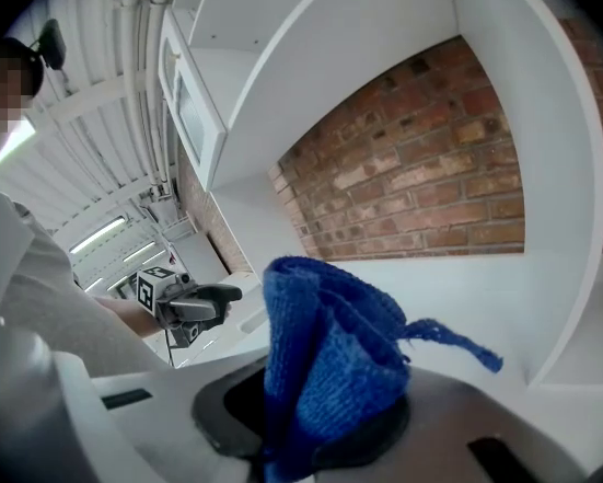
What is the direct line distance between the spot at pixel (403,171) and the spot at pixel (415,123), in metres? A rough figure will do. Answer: 0.12 m.
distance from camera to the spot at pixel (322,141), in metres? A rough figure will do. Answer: 0.50 m.
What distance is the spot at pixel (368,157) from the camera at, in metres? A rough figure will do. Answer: 0.42 m.
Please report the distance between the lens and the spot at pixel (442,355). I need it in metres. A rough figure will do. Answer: 0.19 m.
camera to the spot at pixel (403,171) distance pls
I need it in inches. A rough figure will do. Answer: 15 in.
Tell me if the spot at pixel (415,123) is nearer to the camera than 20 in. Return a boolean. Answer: True
